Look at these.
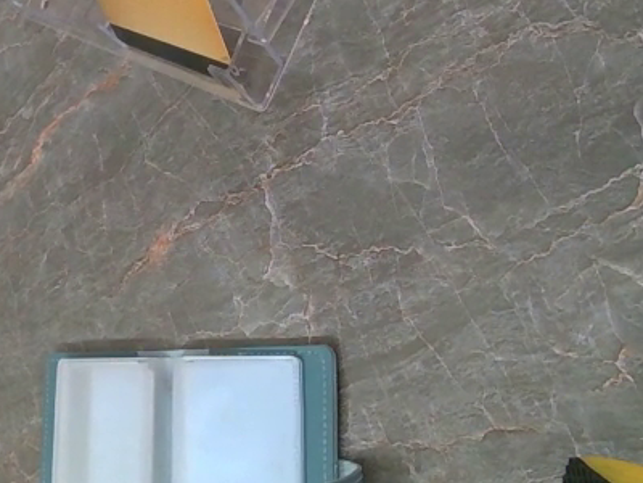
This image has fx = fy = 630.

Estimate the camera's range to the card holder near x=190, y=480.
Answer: Maybe 25.1 cm.
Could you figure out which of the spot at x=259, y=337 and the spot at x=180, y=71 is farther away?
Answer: The spot at x=180, y=71 is the more distant one.
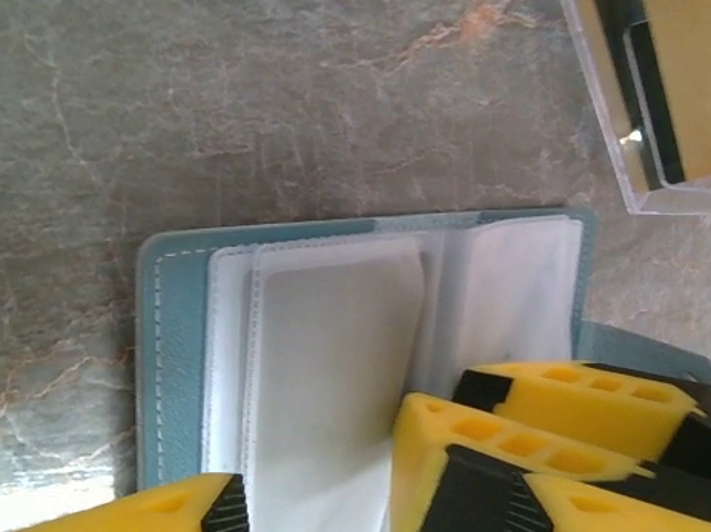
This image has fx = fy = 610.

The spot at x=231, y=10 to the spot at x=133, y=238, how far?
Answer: Around 4.7 cm, point to point.
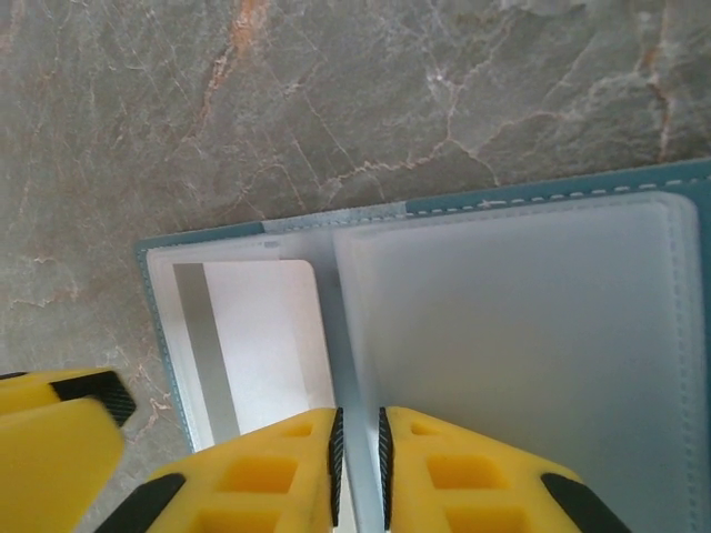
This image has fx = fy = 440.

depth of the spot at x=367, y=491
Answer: I'd say 10.4 cm.
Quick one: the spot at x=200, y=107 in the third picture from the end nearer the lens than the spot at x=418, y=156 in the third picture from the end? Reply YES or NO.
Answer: NO
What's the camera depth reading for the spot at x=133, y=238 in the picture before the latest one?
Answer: The depth is 11.2 cm.
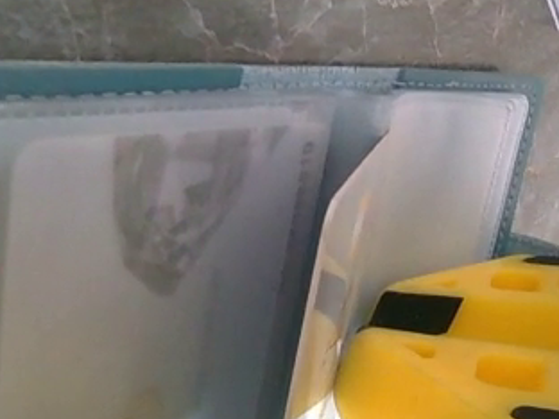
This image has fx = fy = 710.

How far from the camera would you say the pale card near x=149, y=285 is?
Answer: The camera is 9.9 cm from the pale card near x=149, y=285.
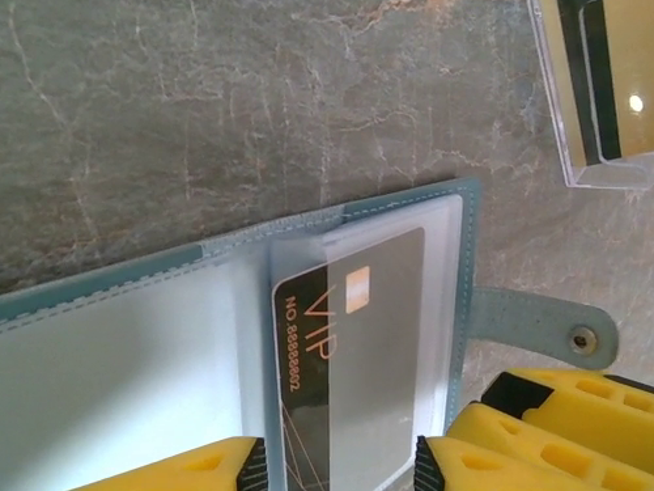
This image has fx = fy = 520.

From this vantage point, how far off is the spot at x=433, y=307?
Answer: Its depth is about 16.7 cm.
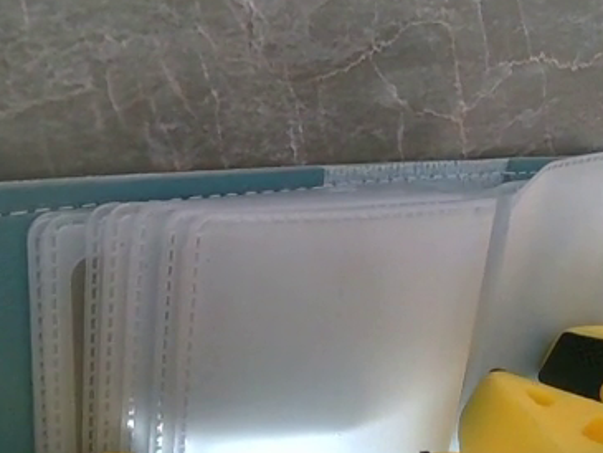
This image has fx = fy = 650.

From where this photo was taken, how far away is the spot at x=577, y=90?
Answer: About 13.6 cm.
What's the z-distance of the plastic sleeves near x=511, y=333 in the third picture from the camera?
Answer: It's 7.5 cm away.
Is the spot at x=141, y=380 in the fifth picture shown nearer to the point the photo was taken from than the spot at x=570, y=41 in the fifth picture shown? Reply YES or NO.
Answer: YES
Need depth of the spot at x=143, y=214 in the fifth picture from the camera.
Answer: Estimated at 10.2 cm.
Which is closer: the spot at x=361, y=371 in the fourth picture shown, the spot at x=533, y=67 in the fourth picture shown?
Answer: The spot at x=361, y=371 in the fourth picture shown is nearer the lens.
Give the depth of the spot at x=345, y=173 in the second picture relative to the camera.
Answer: Roughly 14.1 cm.
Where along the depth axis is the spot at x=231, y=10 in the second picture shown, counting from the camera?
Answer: About 11.5 cm.
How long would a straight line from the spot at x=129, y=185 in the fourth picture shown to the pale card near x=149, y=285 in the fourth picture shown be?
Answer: I get 1.6 cm.
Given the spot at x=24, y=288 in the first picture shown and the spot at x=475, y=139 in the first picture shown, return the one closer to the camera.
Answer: Should be the spot at x=475, y=139 in the first picture shown.
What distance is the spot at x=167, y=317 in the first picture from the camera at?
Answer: Maybe 28.0 cm.
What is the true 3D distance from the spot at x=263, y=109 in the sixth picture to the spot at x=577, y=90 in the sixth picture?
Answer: Somewhere around 7.3 cm.
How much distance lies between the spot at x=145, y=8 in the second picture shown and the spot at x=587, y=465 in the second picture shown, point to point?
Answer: Straight line: 11.8 cm.
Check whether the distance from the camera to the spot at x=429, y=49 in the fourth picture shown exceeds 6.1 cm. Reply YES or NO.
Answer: YES
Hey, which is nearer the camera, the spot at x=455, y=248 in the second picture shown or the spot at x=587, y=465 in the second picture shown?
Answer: The closer one is the spot at x=587, y=465 in the second picture shown.
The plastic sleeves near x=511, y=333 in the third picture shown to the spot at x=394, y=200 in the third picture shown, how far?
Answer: About 3.6 cm, straight-line.
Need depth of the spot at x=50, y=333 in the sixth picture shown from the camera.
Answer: The spot at x=50, y=333 in the sixth picture shown sits about 8.7 cm away.
